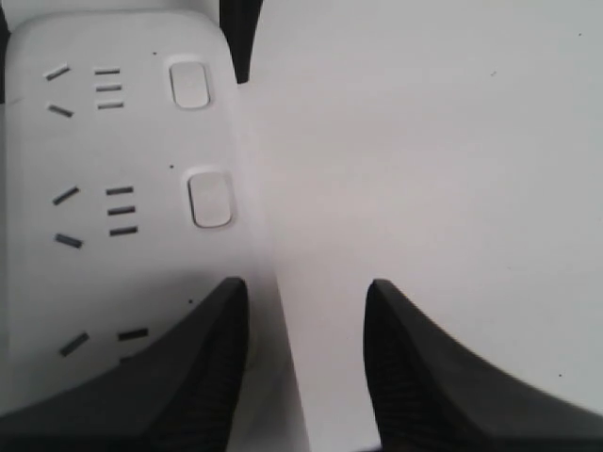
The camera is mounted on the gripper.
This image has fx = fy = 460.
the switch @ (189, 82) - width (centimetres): 1.1
